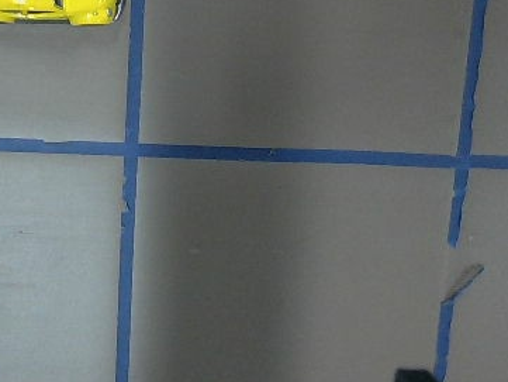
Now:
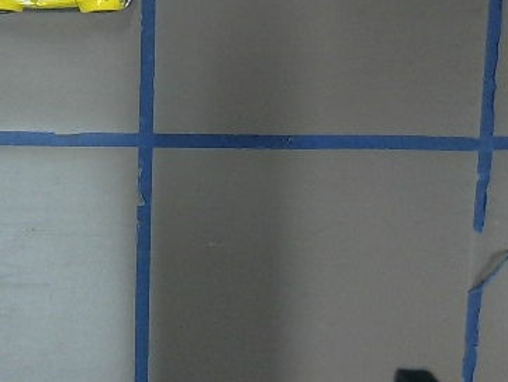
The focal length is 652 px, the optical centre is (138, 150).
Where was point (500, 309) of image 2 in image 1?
[473, 323]
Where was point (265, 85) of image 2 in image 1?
[248, 99]
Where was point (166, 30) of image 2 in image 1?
[154, 44]
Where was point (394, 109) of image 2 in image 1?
[373, 125]
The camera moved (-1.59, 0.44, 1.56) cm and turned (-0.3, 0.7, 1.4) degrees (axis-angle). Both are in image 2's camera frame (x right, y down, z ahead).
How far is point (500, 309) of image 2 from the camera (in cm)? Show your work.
Match in image 1: (473, 323)
Lens distortion: small
Corrected for the turn = (473, 323) rotated by (0.3, -0.7, -1.4) degrees = (467, 310)
Disparity in x = 467 - 500 = -33 px
Pixels from centre = 467 - 138 = 329 px
Depth = (focal length * move right - pixels from centre * move ahead) / disparity = (652 * (-1.59) - 329 * 1.56) / (-33) = (-1036.68 - 513.24) / (-33) = -1549.92 / (-33) = 47.0 cm
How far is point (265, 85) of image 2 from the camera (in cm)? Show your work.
Match in image 1: (248, 99)
Lens distortion: small
Corrected for the turn = (248, 99) rotated by (0.3, -0.7, -1.4) degrees = (239, 93)
Disparity in x = 239 - 265 = -26 px
Pixels from centre = 239 - 138 = 101 px
Depth = (focal length * move right - pixels from centre * move ahead) / disparity = (652 * (-1.59) - 101 * 1.56) / (-26) = (-1036.68 - 157.56) / (-26) = -1194.24 / (-26) = 45.9 cm
